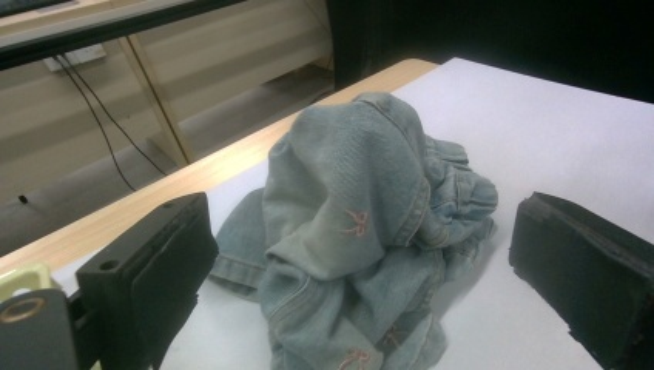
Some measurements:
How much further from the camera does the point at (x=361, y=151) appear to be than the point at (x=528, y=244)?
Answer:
approximately 10.7 centimeters
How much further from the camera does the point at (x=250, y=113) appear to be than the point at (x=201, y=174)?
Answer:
approximately 144.3 centimeters
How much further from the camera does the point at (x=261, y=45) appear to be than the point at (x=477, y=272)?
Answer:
approximately 129.1 centimeters
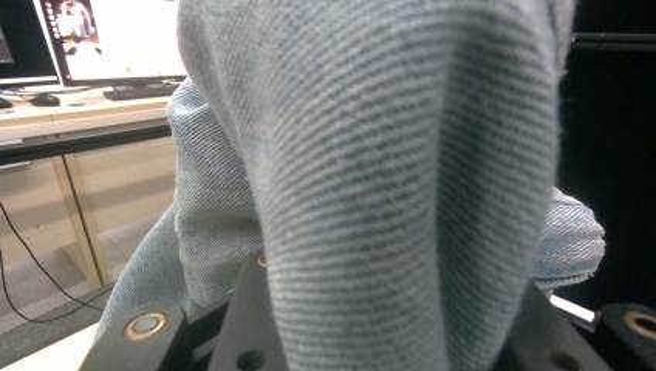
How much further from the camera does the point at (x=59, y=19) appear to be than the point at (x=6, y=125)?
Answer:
approximately 19.0 centimeters
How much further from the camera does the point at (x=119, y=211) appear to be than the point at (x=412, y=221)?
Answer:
approximately 133.7 centimeters
